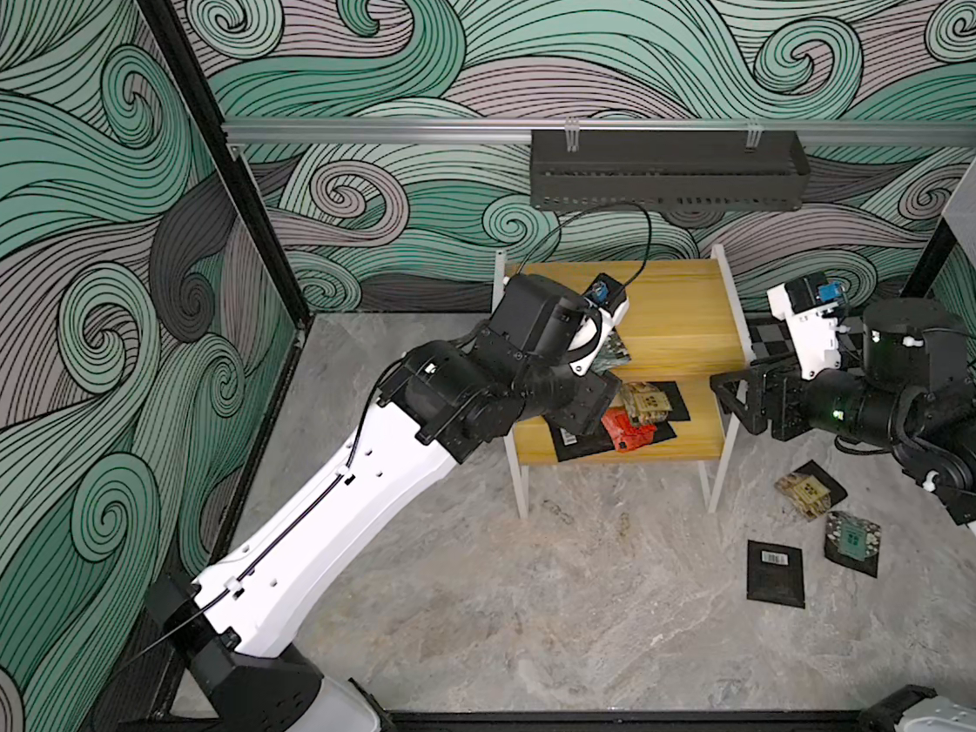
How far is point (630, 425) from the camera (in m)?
0.863
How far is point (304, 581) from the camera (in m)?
0.416
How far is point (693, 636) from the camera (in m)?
0.850
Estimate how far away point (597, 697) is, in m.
0.801
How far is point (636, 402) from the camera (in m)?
0.888
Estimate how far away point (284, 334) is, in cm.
122.7
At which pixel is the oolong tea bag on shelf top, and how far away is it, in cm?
(804, 494), 97.6 cm
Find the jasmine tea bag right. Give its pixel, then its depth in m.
(853, 542), 0.929 m
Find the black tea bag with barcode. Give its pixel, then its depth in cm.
(775, 572), 90.5 cm
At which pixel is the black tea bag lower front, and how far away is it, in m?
(602, 440), 0.852 m
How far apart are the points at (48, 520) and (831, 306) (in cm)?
83.1
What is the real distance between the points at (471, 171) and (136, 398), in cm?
58.8
